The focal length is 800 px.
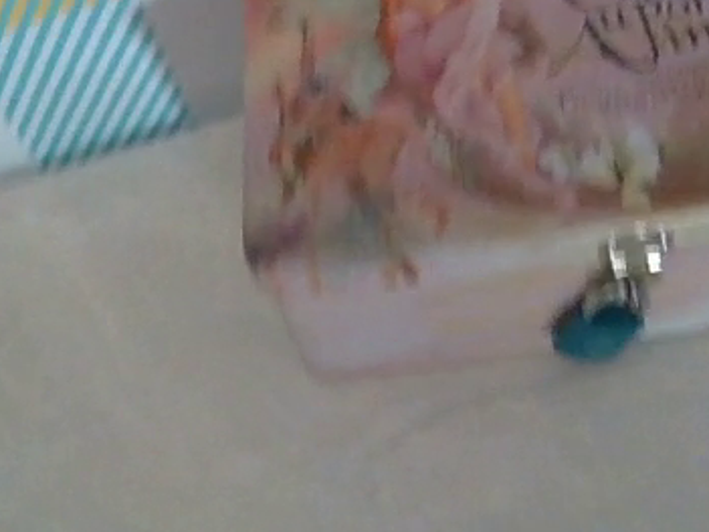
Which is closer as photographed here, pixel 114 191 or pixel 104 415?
pixel 104 415

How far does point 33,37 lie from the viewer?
1.176 ft

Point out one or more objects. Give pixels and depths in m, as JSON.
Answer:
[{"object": "clasp", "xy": [633, 257], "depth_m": 0.251}, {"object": "blue padlock", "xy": [598, 328], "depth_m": 0.279}]

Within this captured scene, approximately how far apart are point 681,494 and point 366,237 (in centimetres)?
14.5

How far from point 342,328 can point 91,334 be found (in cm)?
13.2

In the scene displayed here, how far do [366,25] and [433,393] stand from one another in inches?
5.63

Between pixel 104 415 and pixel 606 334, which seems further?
pixel 104 415

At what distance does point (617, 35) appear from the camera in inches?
11.05

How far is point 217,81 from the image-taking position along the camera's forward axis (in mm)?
403

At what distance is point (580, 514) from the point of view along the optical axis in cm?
28.0

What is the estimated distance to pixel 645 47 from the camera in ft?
0.906

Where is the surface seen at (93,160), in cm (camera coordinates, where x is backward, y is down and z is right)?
(-40.6, -5.4, -13.4)

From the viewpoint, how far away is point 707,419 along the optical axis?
0.958 ft

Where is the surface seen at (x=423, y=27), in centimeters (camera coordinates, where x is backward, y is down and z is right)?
(-29.6, -8.7, 2.5)

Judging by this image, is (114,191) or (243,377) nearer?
(243,377)

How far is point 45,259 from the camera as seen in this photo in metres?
0.376

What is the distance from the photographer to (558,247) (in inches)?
9.67

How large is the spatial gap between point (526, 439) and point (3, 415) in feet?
0.721
